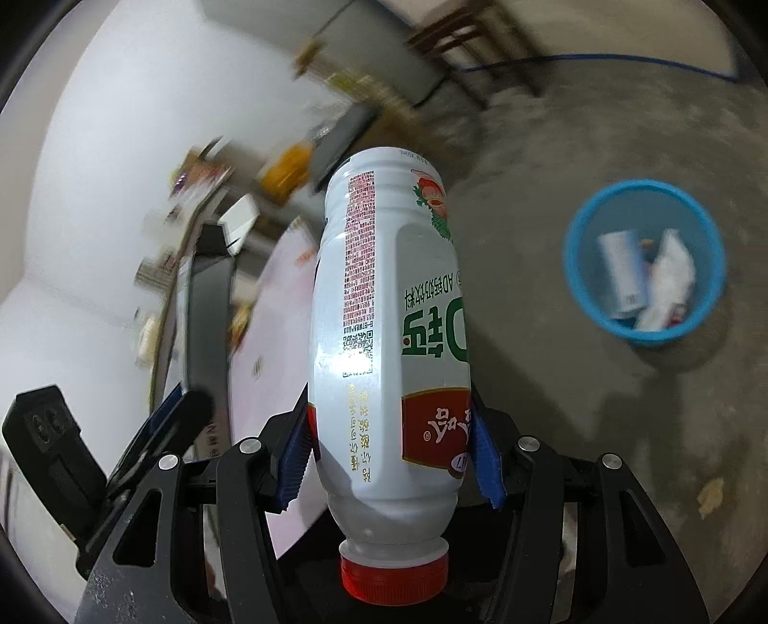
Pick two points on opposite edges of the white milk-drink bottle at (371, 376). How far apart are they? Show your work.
True span ≈ 5.2 cm
Opposite edges: (309, 376), (469, 376)
Span in pixels = 469 - 309 = 160 px
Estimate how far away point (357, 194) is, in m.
0.106
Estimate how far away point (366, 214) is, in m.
0.101
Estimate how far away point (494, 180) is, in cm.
79.9
